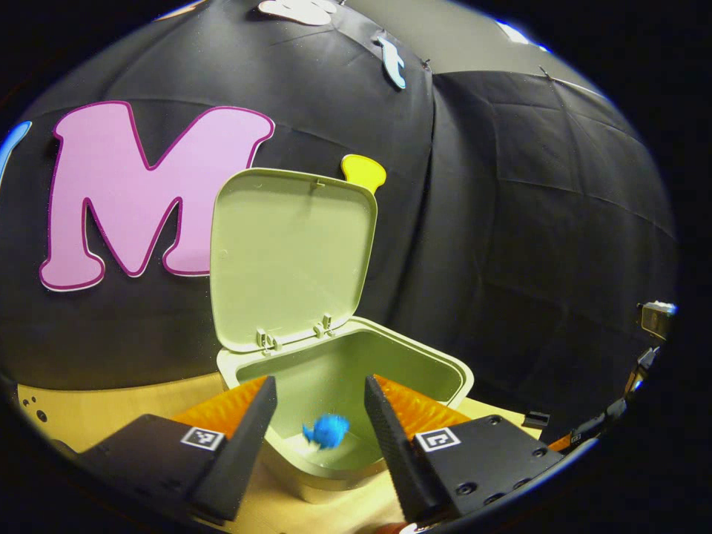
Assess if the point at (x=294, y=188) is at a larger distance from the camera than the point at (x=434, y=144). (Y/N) N
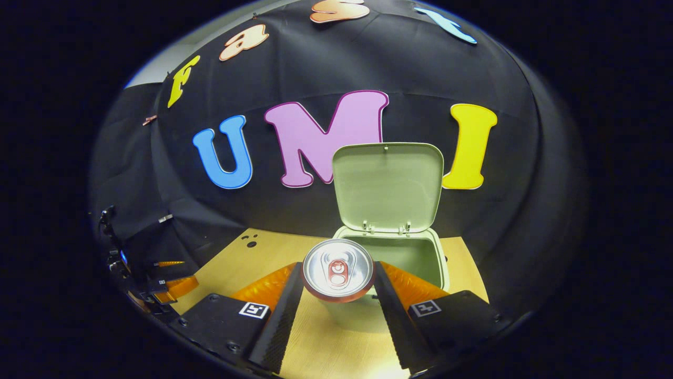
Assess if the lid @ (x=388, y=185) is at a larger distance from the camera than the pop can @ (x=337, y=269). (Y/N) Y
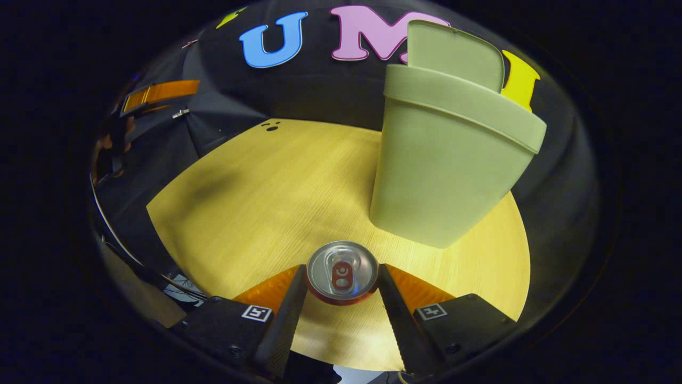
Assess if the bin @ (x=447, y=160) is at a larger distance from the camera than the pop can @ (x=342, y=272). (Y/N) Y
